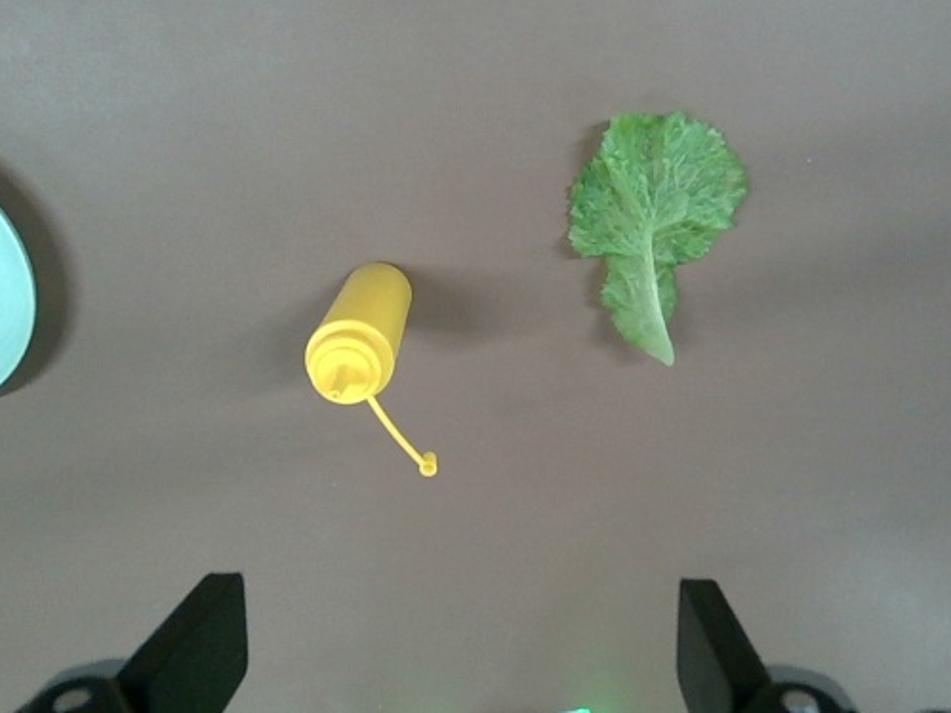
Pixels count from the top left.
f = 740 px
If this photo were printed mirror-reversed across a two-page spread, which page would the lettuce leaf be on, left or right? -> left
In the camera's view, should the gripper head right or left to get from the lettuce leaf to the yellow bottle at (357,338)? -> left
